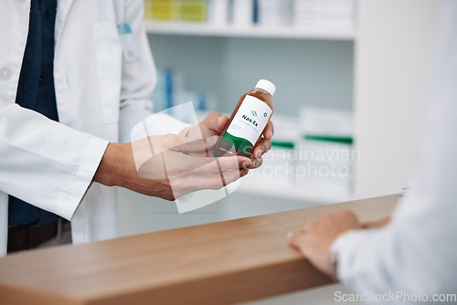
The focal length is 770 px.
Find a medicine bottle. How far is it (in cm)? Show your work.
Pixel: (247, 121)
Opposite edges: (220, 156), (271, 82)
Apparent span = √((271 − 220)² + (156 − 82)²) = 90 px
Physical span ≈ 12.3 cm
Distance = focal length × physical span / apparent span = 770 × 12.3 / 90 = 105.2 cm
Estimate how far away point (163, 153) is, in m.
1.144
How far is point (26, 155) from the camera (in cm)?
113.6
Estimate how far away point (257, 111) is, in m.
1.050
